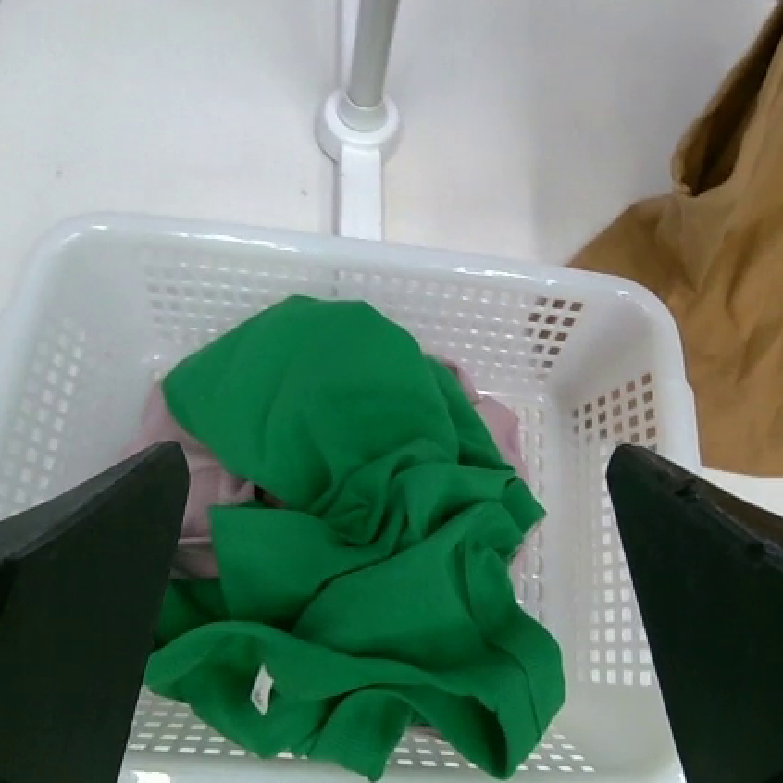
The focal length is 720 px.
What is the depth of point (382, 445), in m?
0.35
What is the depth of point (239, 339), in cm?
39.4
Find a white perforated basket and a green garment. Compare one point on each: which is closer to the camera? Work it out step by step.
White perforated basket: pixel (335, 247), depth ≈ 38.6 cm
Green garment: pixel (358, 535), depth ≈ 33.5 cm
Depths: 33.5 < 38.6
Answer: green garment
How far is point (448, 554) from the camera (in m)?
0.32
